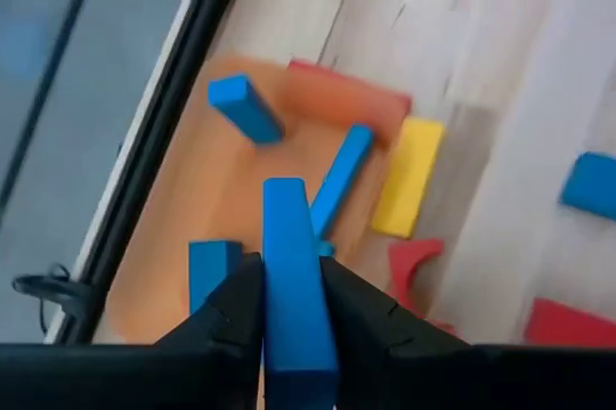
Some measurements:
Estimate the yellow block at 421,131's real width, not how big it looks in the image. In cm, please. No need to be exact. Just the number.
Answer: 2
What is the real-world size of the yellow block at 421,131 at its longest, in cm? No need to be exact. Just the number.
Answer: 8
